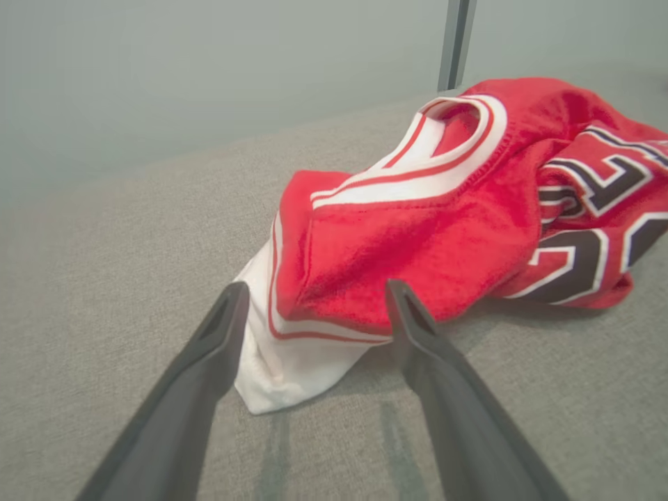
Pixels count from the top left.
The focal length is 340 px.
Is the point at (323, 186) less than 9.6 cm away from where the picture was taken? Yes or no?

No

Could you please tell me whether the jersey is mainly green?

No, the jersey is mainly red.

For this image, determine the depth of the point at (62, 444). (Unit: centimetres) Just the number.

14.1

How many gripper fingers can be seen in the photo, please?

Two gripper fingers can be seen.

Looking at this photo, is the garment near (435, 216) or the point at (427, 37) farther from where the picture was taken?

point at (427, 37)

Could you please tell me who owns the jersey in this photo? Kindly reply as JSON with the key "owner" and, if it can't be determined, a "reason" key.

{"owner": null, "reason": "The photo doesn't show who owns the jersey."}

